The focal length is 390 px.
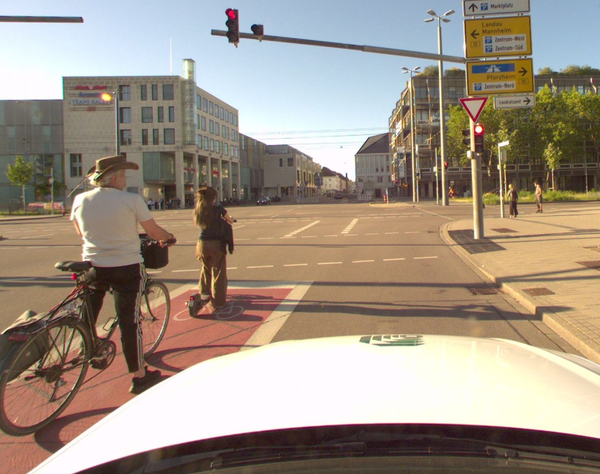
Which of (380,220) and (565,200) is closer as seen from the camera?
(380,220)

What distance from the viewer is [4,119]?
6963 cm

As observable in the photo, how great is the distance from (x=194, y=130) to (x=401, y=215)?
5312 cm

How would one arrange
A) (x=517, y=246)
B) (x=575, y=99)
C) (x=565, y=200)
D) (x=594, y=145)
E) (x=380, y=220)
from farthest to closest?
1. (x=594, y=145)
2. (x=575, y=99)
3. (x=565, y=200)
4. (x=380, y=220)
5. (x=517, y=246)

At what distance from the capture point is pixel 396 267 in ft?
24.3

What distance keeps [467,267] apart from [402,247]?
278 centimetres

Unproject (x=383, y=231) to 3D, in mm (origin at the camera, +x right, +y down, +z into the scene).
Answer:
(3015, -189, 13712)

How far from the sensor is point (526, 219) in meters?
14.8

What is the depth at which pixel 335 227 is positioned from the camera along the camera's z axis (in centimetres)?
1606

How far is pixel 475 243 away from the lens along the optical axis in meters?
9.43

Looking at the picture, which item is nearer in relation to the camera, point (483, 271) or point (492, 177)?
point (483, 271)

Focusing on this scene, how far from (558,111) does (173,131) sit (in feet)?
196

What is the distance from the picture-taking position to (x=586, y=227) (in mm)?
10988

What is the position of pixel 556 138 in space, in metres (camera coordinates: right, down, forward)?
(34.68, -12.90, 45.69)

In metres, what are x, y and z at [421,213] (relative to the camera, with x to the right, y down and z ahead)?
(7.02, -1.23, 21.47)

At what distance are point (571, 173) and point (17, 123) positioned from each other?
295ft

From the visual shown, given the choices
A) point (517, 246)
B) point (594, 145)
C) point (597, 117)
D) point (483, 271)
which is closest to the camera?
point (483, 271)

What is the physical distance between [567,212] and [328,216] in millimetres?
12899

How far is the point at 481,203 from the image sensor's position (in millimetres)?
27832

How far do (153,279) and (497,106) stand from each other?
32.5 ft

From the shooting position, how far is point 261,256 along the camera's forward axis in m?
9.56

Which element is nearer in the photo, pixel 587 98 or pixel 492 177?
pixel 587 98

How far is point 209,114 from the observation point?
76.3 m
